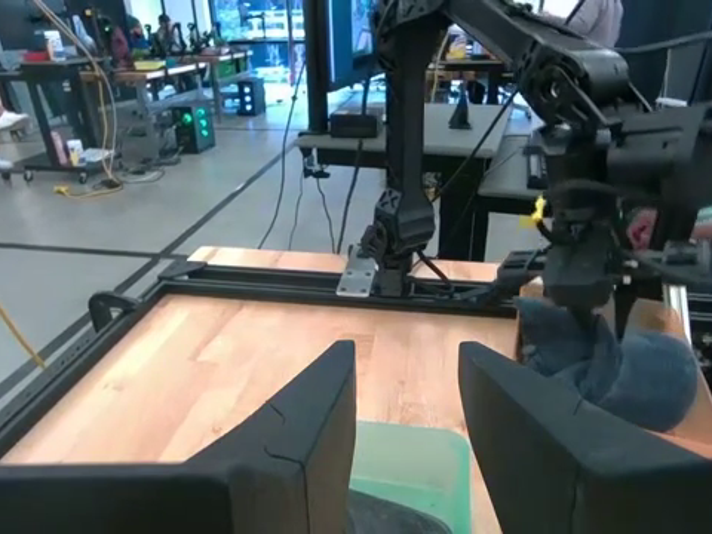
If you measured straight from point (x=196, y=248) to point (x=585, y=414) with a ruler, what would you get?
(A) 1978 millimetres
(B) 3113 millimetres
(B)
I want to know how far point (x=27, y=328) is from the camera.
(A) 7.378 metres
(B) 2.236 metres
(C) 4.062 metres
(B)
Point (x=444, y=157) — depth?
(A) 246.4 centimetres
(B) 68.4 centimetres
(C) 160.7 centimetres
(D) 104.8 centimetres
(D)
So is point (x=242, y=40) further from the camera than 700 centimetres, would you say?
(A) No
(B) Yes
(A)
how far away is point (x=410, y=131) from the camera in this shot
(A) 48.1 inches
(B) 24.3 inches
(B)
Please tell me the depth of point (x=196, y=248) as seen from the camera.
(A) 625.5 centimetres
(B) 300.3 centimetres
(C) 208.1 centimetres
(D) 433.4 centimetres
(B)
